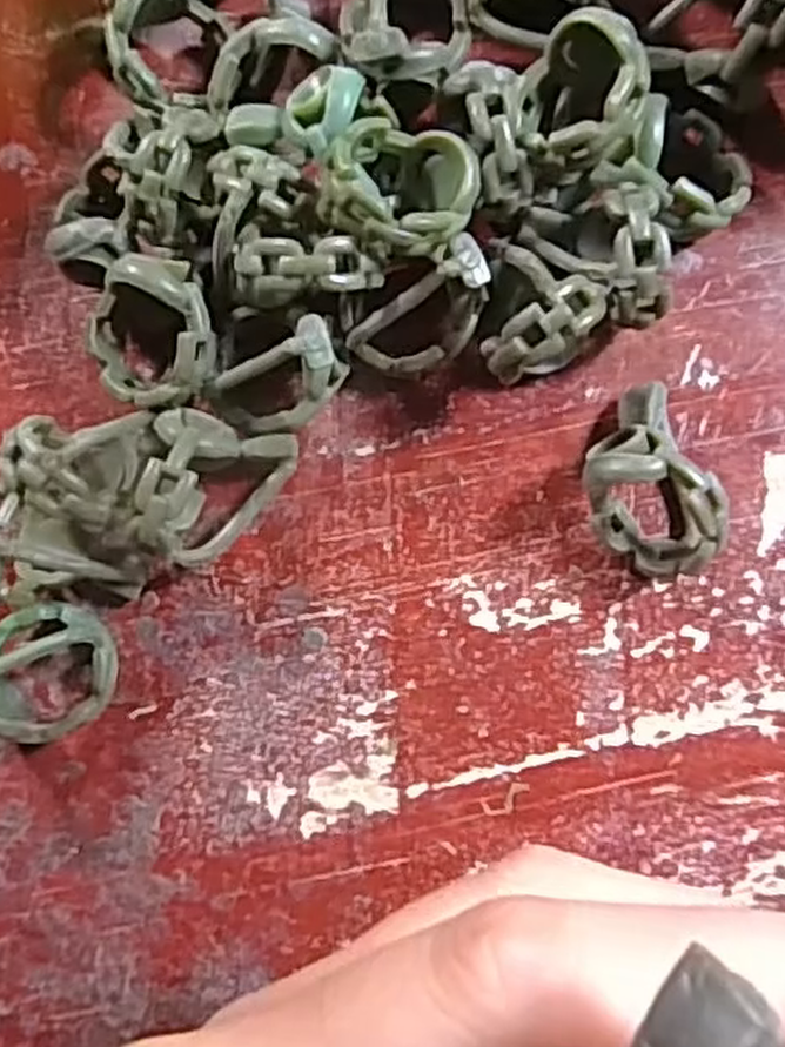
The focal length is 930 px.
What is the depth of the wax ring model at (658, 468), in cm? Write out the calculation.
Opposite edges: (607, 413), (697, 572)
True size ≈ 3.2 cm
Size in the image = √((697 - 607)² + (572 - 413)²) = 183 px
Distance from the camera = focal length · true size / size in the image = 930 · 3.2 / 183 = 16.3 cm
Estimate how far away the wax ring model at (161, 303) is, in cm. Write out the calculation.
Opposite edges: (151, 254), (151, 407)
True size ≈ 2.7 cm
Size in the image = 407 - 254 = 153 px
Distance from the camera = focal length · true size / size in the image = 930 · 2.7 / 153 = 16.4 cm
